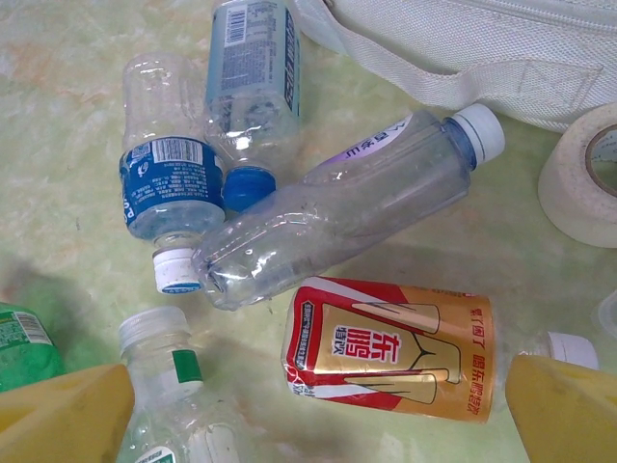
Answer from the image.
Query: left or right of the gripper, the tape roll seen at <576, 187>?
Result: Right
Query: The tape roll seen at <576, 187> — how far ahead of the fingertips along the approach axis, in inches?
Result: 4.1 in
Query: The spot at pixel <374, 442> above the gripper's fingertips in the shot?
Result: No
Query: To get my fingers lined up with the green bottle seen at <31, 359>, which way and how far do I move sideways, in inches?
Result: Left by 7.2 in
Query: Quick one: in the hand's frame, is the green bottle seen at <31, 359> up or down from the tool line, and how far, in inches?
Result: Down by 4.1 in
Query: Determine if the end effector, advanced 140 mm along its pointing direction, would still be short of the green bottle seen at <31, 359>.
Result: No
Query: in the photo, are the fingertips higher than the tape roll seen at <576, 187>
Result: No
